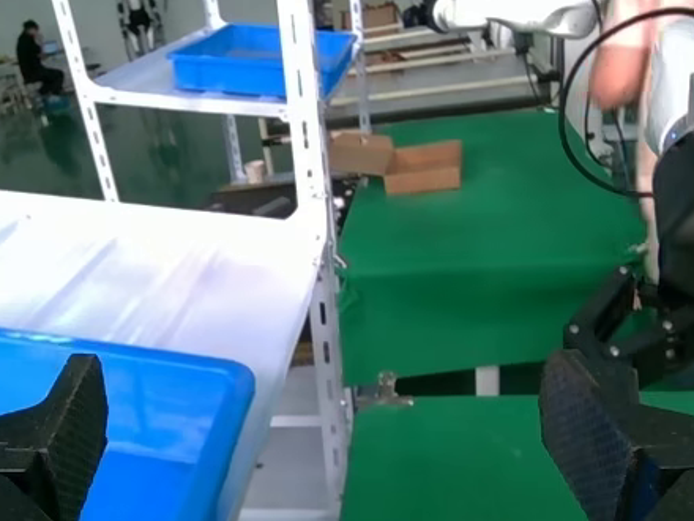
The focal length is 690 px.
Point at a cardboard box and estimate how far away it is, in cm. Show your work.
Position in the image: (428, 164)
Edges: (386, 172), (460, 164)
Span in pixels = sqrt((460 - 386)^2 + (172 - 164)^2) = 74 px
True span ≈ 17.5 cm
Depth = focal length * true span / span in pixels = 690 * 17.5 / 74 = 163.2 cm
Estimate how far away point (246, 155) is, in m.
3.932
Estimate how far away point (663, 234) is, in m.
0.333
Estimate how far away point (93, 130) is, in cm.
139.0
